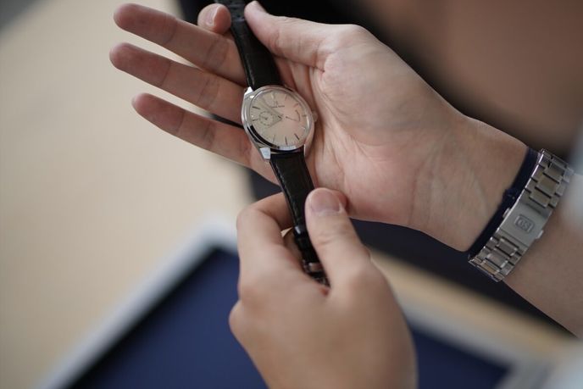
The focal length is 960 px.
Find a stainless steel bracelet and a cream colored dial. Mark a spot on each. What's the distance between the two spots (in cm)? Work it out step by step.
Stainless steel bracelet: pixel (525, 217), depth ≈ 43.6 cm
Cream colored dial: pixel (280, 117), depth ≈ 46.9 cm
Offset across the image ≈ 12.4 cm
Depth offset = 46.9 − 43.6 = 3.3 cm
Total distance = √(offset across the image² + depth offset²) = √(12.4² + 3.3²) = 12.8 cm
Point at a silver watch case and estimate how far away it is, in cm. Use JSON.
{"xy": [265, 143], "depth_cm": 46.3}
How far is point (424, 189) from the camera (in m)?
0.459
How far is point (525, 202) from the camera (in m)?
0.438
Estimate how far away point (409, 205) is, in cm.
46.1
